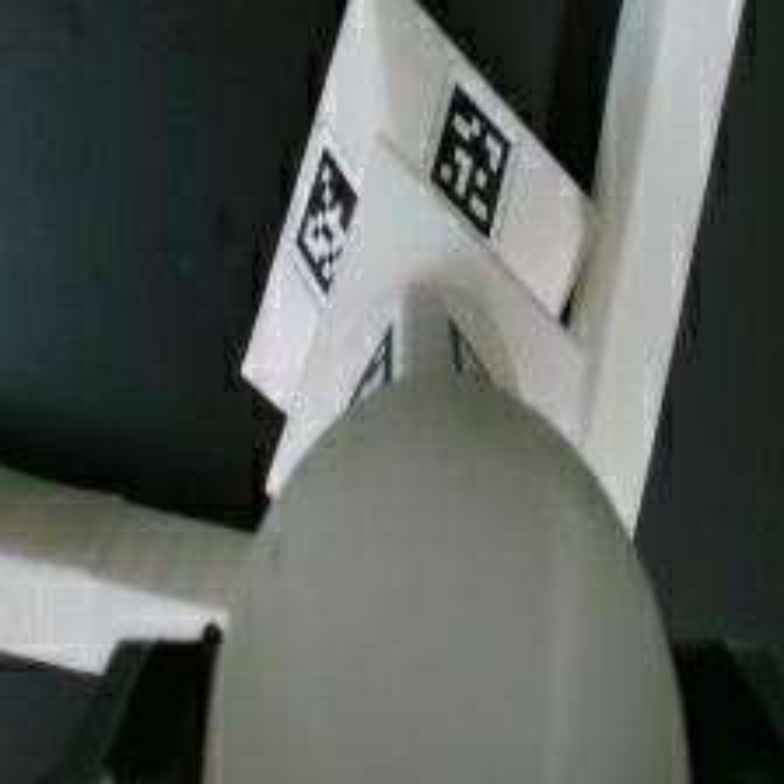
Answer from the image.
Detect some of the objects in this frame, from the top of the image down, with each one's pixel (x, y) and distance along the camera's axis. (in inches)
1. white plastic part: [673, 57], 5.9 in
2. white plastic part: [393, 75], 6.4 in
3. white plastic part: [404, 232], 5.1 in
4. white plastic part: [82, 572], 7.0 in

